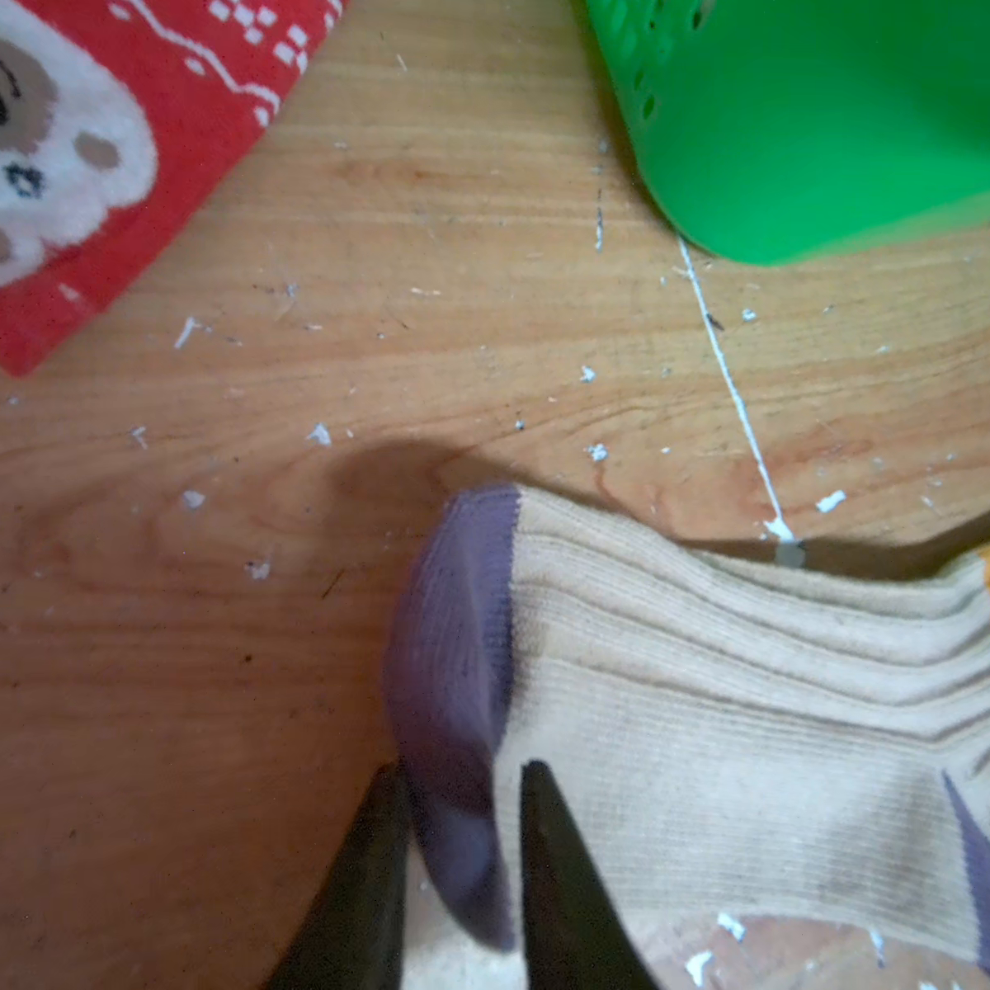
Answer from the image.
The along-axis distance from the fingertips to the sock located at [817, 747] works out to 2.8 cm.
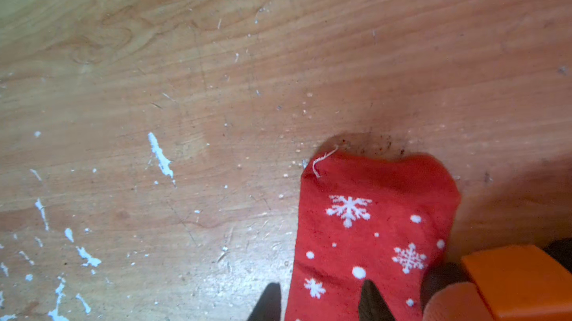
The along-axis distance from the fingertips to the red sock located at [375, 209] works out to 4.6 cm.
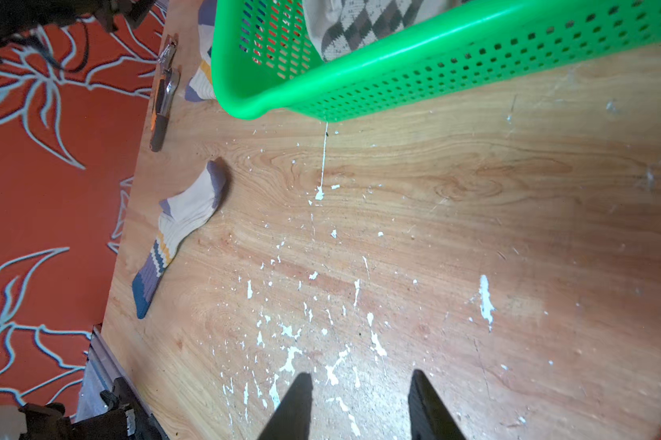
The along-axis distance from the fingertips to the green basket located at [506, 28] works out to 6.4 cm.
